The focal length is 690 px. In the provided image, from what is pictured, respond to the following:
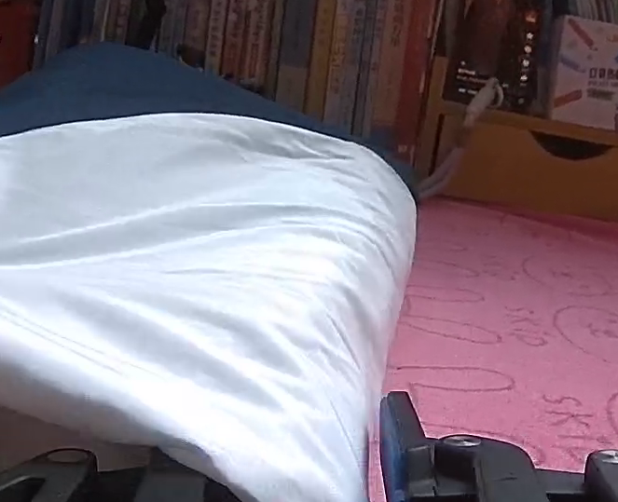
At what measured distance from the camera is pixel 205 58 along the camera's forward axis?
0.617m

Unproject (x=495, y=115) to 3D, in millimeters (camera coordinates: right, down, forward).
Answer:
(157, -115, 569)

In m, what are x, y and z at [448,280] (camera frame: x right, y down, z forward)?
(0.079, 0.017, 0.391)

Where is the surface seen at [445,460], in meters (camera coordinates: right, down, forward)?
(0.020, 0.032, 0.100)

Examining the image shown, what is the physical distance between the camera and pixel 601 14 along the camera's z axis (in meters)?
0.603

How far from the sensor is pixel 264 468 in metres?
0.094

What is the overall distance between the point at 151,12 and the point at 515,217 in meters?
0.362

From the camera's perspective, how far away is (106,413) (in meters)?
0.096

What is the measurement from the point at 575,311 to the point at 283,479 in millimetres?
313

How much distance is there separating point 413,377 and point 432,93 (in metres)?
0.370

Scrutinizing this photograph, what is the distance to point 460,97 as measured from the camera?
58.8 cm

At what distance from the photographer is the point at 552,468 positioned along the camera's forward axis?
0.700ft

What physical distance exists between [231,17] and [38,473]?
579 millimetres

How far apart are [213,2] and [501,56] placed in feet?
0.864

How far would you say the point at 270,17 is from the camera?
2.003ft

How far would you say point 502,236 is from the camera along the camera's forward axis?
504 millimetres

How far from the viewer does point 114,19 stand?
0.586 m
